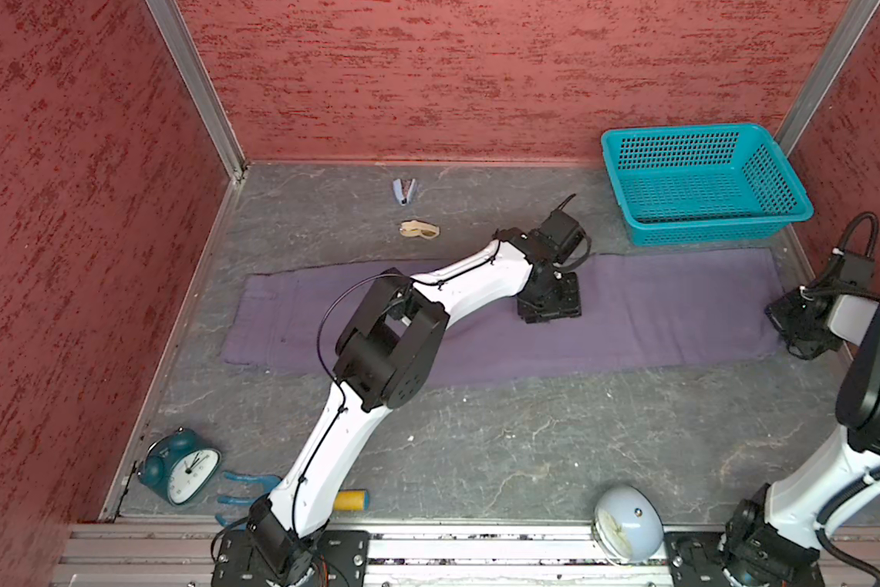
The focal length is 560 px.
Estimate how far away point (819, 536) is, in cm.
60.8
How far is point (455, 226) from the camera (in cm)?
113.7
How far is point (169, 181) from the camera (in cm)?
101.7
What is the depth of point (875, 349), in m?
0.516
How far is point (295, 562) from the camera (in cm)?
65.4
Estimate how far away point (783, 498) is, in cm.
63.8
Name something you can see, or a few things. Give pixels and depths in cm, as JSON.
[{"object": "teal plastic basket", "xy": [703, 180], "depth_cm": 121.4}, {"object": "small tan wooden object", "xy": [413, 227], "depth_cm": 110.4}, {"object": "white dome object", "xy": [625, 518], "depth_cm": 71.6}, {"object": "small blue grey clip", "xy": [402, 188], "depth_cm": 117.1}]
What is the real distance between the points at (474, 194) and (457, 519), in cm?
62.2
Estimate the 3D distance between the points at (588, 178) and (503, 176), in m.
0.187
